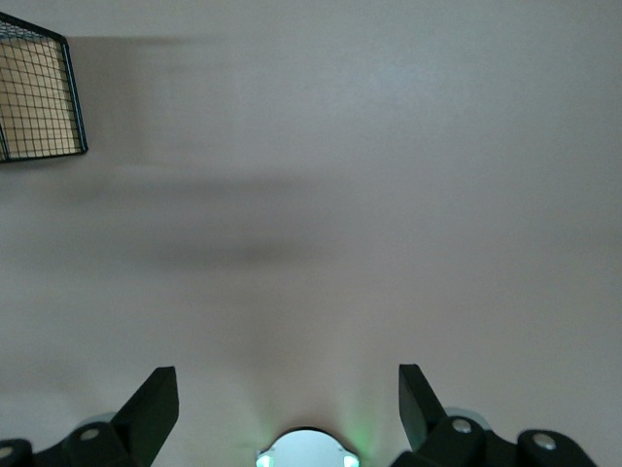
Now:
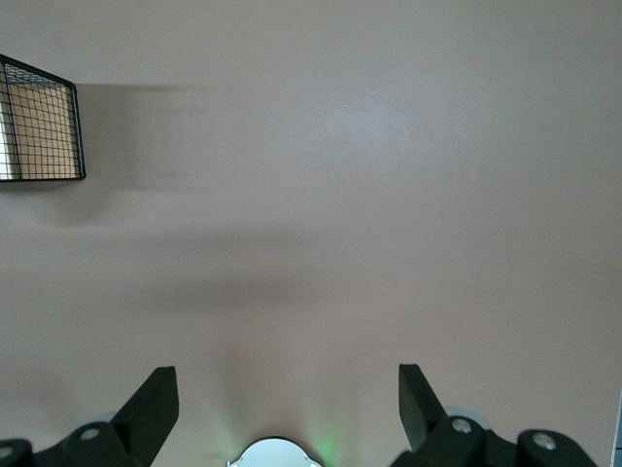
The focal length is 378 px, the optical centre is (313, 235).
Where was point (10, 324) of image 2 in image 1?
[20, 312]
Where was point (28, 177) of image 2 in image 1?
[18, 156]
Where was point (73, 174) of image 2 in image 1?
[72, 148]
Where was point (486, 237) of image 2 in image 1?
[549, 215]
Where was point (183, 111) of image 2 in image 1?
[195, 69]
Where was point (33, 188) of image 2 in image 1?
[26, 167]
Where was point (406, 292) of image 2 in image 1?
[453, 276]
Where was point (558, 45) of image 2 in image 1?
out of view
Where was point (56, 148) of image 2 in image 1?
[49, 118]
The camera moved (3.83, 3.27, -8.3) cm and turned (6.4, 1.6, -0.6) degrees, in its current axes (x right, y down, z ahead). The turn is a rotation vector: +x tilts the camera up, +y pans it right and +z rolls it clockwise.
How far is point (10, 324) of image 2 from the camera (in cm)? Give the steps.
Match in image 1: (20, 312)
Lens distortion: small
Corrected for the turn = (20, 312) rotated by (-6.4, -1.6, 0.6) degrees = (-7, 356)
Parallax in y = 356 - 324 = 32 px
Pixels from centre = 356 - 235 = 121 px
Depth = (focal length * move down - pixels from centre * move ahead) / parallax = (378 * 3.27 - 121 * (-8.3)) / 32 = (1236.06 - (-1004.3)) / 32 = 2240.36 / 32 = 70.0 cm
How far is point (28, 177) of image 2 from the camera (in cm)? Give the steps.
Match in image 1: (18, 156)
Lens distortion: small
Corrected for the turn = (18, 156) rotated by (-6.4, -1.6, 0.6) degrees = (7, 195)
Parallax in x = 7 - 28 = -21 px
Pixels from centre = 7 - 313 = -306 px
Depth = (focal length * move right - pixels from centre * move ahead) / parallax = (378 * 3.83 - (-306) * (-8.3)) / (-21) = (1447.74 - 2539.8) / (-21) = -1092.06 / (-21) = 52.0 cm
